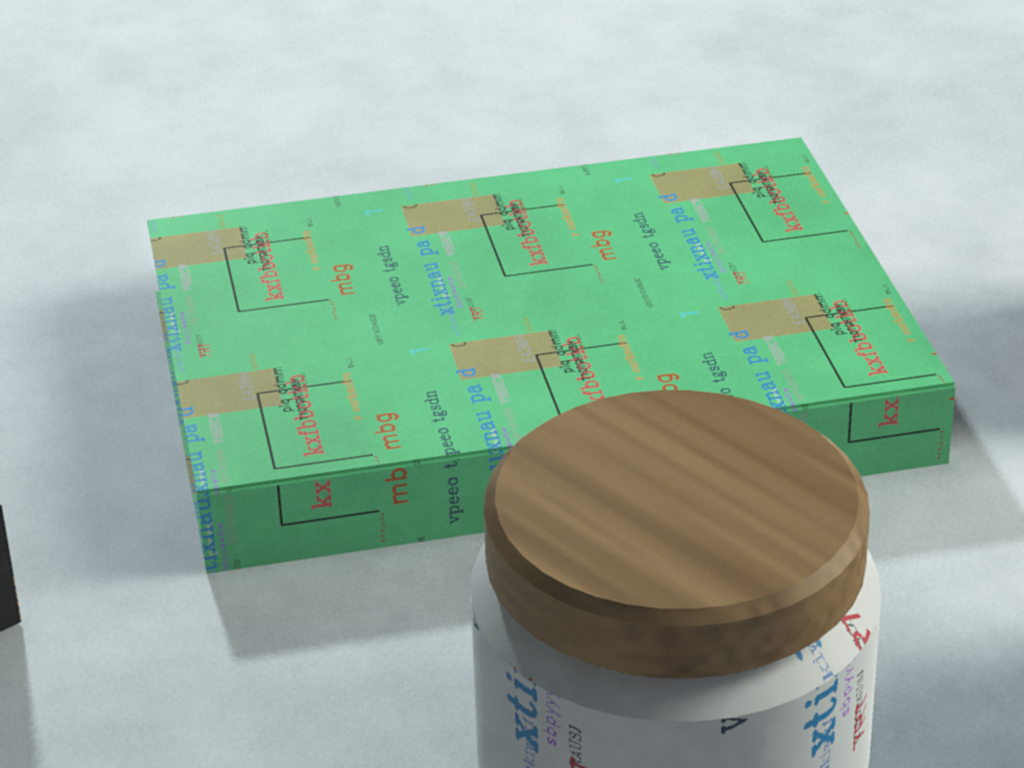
**the camera and the surface at (827, 370) less than 1000 mm apart? Yes or no?**
Yes.

**I need to know which of the book at (512, 325) and the jar at (674, 592) is farther from the camera.**
The book.

**Compare the depth of the surface at (79, 580) and the surface at (686, 427). Which is farther?**
The surface at (79, 580).

**Depth to the surface at (922, 223), please. No need to be exact.**
Approx. 745 mm.

**Which is at a greater distance from the camera, the surface at (203, 294) or the surface at (629, 516)?**
The surface at (203, 294).

**What's the depth to the surface at (821, 662)? No need to be exact.**
Approx. 434 mm.

**From the book at (512, 325), how far is the jar at (674, 592)? No need to be exact.**
Approx. 245 mm.

